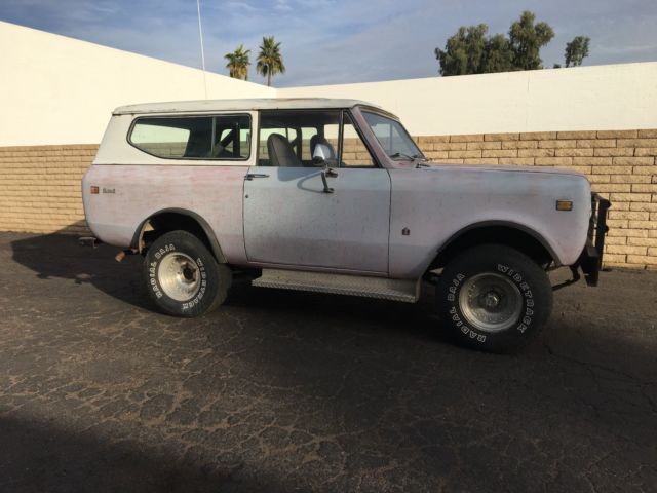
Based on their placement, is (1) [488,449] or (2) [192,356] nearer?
(1) [488,449]

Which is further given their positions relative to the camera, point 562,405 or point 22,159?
point 22,159

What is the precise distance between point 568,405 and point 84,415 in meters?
3.05

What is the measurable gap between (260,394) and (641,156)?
6377 mm

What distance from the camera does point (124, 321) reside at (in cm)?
468

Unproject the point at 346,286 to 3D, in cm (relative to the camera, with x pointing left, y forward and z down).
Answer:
(-16, 419, 35)

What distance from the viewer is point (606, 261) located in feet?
22.8

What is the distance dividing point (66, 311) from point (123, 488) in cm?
333

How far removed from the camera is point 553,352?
152 inches

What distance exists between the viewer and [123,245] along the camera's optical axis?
16.1 ft

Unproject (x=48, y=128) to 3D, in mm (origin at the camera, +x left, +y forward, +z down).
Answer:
(8653, 14602, -3636)

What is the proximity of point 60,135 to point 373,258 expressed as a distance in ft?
48.0

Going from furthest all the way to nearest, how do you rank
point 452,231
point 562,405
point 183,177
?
point 183,177 → point 452,231 → point 562,405

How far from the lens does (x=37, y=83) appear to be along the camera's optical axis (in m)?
14.0

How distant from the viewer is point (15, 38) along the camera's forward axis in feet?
43.5

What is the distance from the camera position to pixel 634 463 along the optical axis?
2428 millimetres

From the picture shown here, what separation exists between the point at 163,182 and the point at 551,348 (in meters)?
3.82

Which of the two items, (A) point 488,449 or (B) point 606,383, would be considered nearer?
(A) point 488,449

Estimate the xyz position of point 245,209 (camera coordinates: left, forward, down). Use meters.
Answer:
(0.76, 4.34, -0.34)

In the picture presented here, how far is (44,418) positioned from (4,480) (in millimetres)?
586

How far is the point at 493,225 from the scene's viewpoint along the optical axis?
3.70m

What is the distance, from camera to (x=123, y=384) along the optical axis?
335 cm

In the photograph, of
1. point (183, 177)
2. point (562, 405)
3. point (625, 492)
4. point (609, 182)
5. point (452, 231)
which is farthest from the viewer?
point (609, 182)
